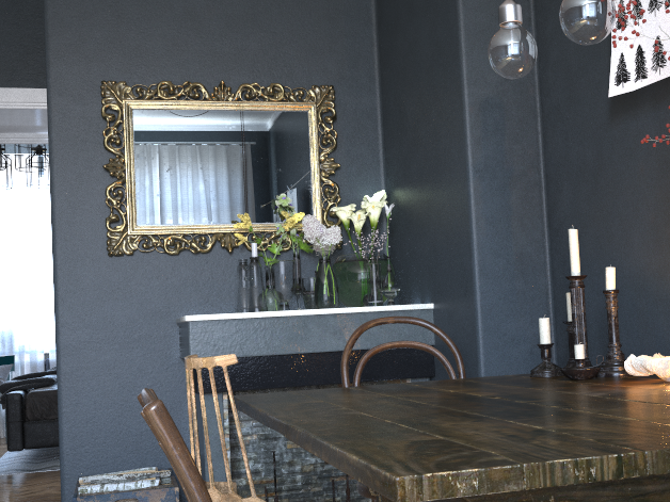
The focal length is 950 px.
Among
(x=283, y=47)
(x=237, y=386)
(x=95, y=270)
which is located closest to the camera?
(x=237, y=386)

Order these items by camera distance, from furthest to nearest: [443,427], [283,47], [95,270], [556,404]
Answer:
[283,47] > [95,270] > [556,404] > [443,427]

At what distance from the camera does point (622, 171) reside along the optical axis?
2.93 metres

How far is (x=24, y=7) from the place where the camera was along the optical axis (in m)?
5.33

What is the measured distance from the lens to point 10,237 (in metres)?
9.57

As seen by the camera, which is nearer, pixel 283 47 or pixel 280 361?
pixel 280 361

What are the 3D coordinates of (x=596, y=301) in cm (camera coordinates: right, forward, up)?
(88, 312, -17)

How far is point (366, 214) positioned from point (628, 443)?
9.95ft

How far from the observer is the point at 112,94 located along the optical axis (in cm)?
423

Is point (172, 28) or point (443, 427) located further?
point (172, 28)

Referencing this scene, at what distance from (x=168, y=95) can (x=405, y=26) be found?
1.10 m

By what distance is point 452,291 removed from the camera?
3624mm

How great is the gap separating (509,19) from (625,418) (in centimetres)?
99

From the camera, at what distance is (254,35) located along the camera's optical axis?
4.43 meters

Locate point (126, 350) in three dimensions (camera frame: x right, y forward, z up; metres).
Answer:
(-0.90, 4.18, -0.43)

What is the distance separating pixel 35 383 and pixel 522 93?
16.0 ft

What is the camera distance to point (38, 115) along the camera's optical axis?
570 cm

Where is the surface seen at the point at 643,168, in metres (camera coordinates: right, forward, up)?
(0.93, 2.81, 0.25)

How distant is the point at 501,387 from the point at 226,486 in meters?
0.71

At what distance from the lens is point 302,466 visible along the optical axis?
4.25 m

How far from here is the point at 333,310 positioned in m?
3.76

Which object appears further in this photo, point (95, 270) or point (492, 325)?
point (95, 270)

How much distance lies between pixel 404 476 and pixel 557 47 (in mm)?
2608
